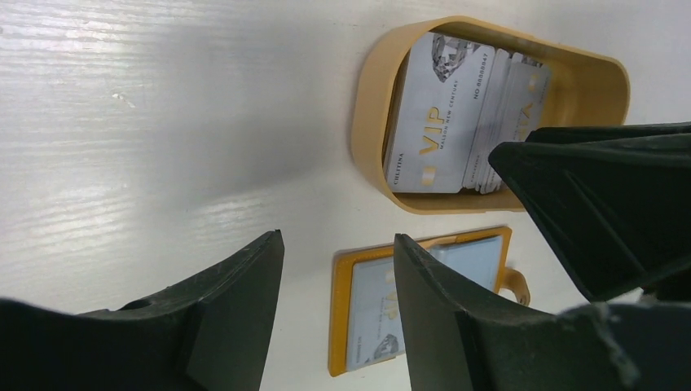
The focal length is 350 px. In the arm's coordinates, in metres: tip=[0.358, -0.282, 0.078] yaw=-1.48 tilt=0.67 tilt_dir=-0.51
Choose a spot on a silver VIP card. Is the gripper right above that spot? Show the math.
Silver VIP card: pixel (450, 61)
Spot straight below the gripper: (296, 190)
Error right in the picture ≈ 0.081 m
Error up in the picture ≈ 0.072 m
Picture right, in the arm's axes = (cos(yaw), sin(yaw)) = (cos(-1.48), sin(-1.48)) = (0.091, -0.996)
Picture up, in the arm's axes = (-sin(yaw), cos(yaw)) = (0.996, 0.091)
Move = error right · picture right + error up · picture up = 0.081 · (0.091, -0.996) + 0.072 · (0.996, 0.091) = (0.079, -0.074) m
Goal = tip + move = (0.358, -0.282) + (0.079, -0.074) = (0.437, -0.356) m
Length of the move = √(0.079² + (-0.074)²) = 0.108 m
Lined up (within 0.02 m)? 0.108 ≥ 0.02, so no
